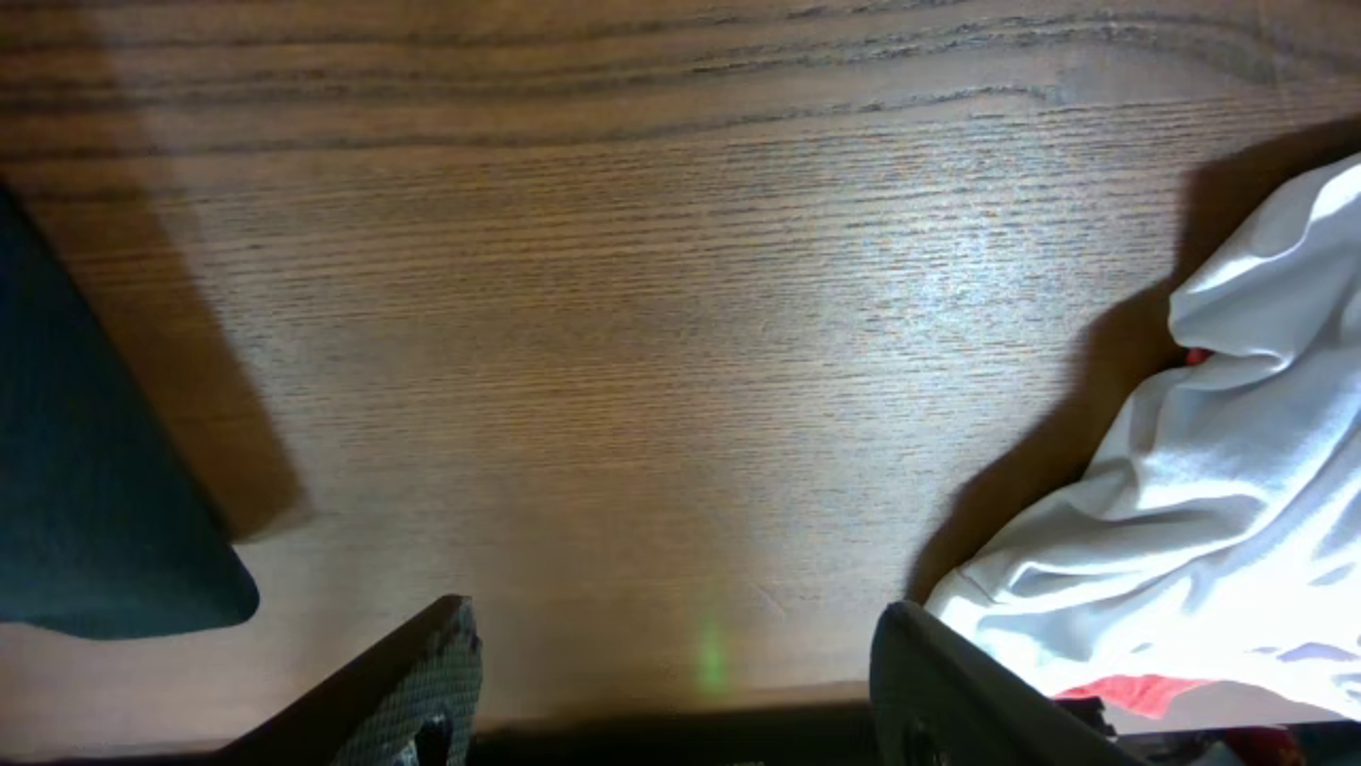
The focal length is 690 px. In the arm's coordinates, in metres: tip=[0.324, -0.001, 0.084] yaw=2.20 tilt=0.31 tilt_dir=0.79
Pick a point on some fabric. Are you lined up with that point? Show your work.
Fabric: at (120, 567)
Going straight down, the gripper lands at: (656, 261)
Gap right in the image ≈ -0.149 m
Gap up in the image ≈ -0.074 m
Image right, in the arm's axes = (cos(yaw), sin(yaw)) = (cos(2.20), sin(2.20)) = (-0.589, 0.808)
Image up, in the arm's axes = (-sin(yaw), cos(yaw)) = (-0.808, -0.589)
Move = gap right × image right + gap up × image up = -0.149 × (-0.589, 0.808) + (-0.074) × (-0.808, -0.589) = (0.148, -0.077) m
Target = tip + move = (0.324, -0.001) + (0.148, -0.077) = (0.472, -0.078) m
Distance to move = √(0.148² + (-0.077)²) = 0.167 m
Lined up (within 0.02 m)? 0.167 ≥ 0.02, so no
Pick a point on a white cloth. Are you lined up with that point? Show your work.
White cloth: at (1174, 571)
Going straight down, the gripper lands at: (656, 261)
Gap right in the image ≈ 0.147 m
Gap up in the image ≈ -0.084 m
Image right, in the arm's axes = (cos(yaw), sin(yaw)) = (cos(2.20), sin(2.20)) = (-0.589, 0.808)
Image up, in the arm's axes = (-sin(yaw), cos(yaw)) = (-0.808, -0.589)
Move = gap right × image right + gap up × image up = 0.147 × (-0.589, 0.808) + (-0.084) × (-0.808, -0.589) = (-0.019, 0.168) m
Target = tip + move = (0.324, -0.001) + (-0.019, 0.168) = (0.305, 0.167) m
Distance to move = √((-0.019)² + 0.168²) = 0.169 m
Lined up (within 0.02 m)? 0.169 ≥ 0.02, so no
